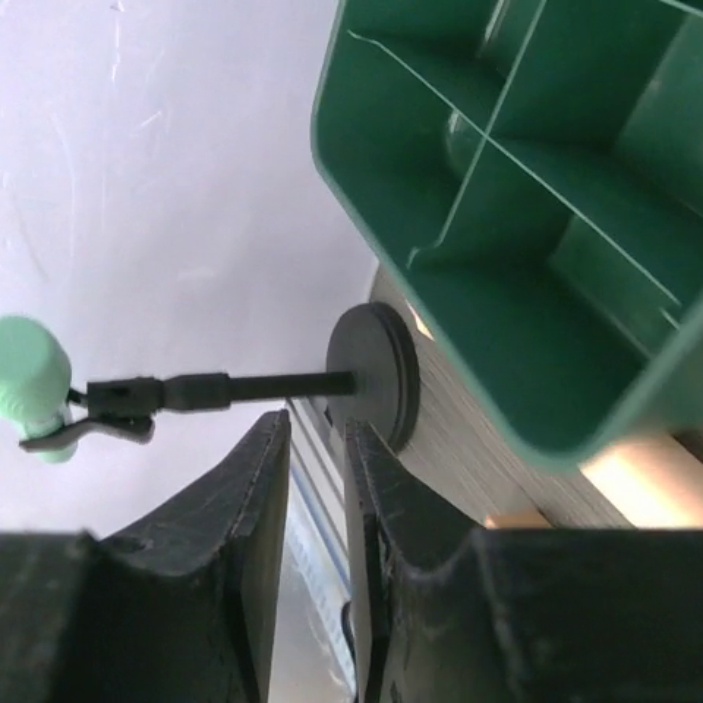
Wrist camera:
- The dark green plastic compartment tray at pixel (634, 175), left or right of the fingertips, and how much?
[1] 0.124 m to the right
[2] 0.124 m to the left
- [1]
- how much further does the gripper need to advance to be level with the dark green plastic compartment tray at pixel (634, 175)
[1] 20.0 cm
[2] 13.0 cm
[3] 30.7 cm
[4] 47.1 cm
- [2]
